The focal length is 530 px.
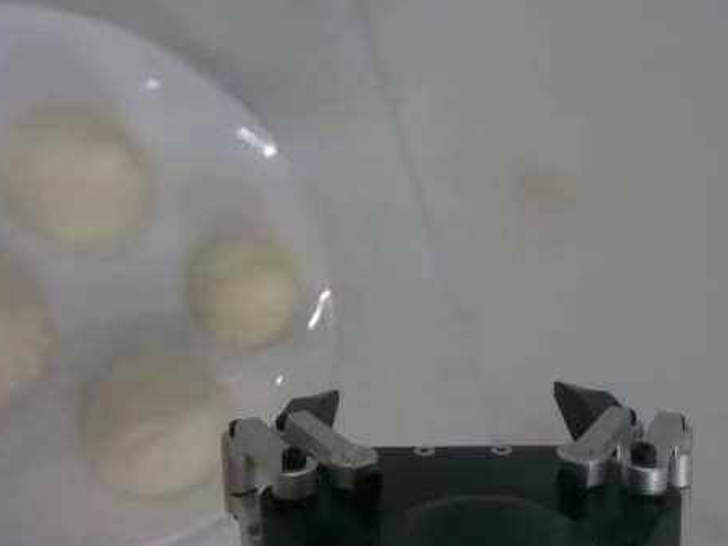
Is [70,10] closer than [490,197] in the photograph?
Yes

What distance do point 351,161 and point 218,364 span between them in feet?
0.865

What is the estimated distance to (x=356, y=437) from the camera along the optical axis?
0.458 meters

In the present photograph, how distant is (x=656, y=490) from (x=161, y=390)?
0.294 m

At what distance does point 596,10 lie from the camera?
48.0 cm

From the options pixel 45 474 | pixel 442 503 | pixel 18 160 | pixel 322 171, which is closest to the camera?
pixel 442 503

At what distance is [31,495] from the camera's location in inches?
11.24

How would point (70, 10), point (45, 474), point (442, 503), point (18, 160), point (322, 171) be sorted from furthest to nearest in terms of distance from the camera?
point (322, 171), point (70, 10), point (18, 160), point (45, 474), point (442, 503)

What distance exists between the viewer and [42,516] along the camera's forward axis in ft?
0.939

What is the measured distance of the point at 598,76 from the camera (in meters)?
0.488

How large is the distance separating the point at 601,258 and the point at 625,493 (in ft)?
1.359

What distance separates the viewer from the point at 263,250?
0.428 m

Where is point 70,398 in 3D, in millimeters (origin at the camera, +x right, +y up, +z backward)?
(-160, -69, -310)

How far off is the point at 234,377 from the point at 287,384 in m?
0.045

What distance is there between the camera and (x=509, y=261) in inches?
22.51

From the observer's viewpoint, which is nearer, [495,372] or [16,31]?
[16,31]

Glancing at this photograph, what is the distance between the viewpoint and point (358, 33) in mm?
623

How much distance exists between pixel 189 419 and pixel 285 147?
25.2cm

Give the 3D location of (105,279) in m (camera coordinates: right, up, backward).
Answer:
(-0.156, -0.004, -0.342)

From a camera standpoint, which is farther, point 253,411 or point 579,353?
point 579,353

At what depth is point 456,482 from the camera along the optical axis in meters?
0.143

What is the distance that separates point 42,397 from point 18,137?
14.7cm

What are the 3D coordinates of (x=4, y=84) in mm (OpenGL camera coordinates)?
(-201, 106, -322)
